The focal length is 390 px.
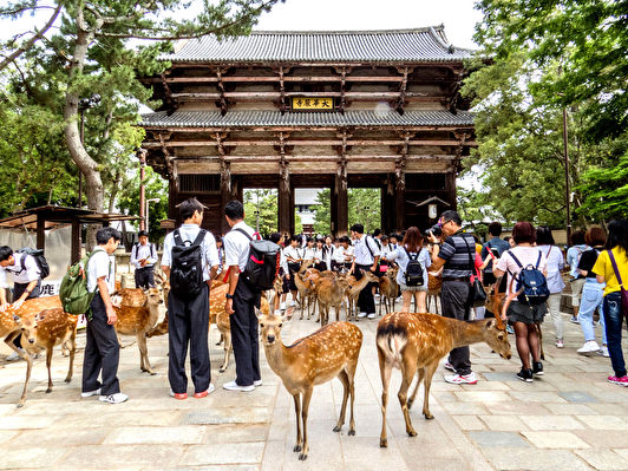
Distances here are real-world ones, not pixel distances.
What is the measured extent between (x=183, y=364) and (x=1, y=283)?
12.5 feet

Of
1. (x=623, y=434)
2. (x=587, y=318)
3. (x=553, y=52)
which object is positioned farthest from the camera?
(x=553, y=52)

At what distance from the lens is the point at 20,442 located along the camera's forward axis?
3345 mm

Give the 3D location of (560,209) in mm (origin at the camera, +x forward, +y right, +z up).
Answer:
(16127, 10298, 1085)

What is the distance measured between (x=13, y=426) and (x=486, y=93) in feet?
57.5

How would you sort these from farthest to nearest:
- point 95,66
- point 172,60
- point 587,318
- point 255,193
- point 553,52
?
1. point 255,193
2. point 172,60
3. point 95,66
4. point 553,52
5. point 587,318

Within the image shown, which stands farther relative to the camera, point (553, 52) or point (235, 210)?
point (553, 52)

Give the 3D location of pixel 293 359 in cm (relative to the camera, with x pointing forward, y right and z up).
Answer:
(315, -17, -101)

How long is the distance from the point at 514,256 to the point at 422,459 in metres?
2.90

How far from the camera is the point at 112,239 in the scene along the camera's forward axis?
456 centimetres

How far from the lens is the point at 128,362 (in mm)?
5790

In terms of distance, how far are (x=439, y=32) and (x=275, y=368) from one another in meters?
25.4

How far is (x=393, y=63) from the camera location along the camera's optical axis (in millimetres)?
17168

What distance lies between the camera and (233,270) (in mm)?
4408

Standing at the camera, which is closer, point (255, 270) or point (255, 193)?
point (255, 270)

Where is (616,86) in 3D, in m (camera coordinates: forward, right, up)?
(7.73, 6.07, 2.98)

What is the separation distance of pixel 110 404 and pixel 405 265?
4.52m

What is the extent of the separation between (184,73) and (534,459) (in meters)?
19.4

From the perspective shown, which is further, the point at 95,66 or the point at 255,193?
the point at 255,193

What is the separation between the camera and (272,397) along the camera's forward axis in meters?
4.31

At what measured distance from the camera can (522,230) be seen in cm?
488

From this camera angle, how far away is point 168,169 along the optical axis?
17243mm

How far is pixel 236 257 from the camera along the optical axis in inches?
175
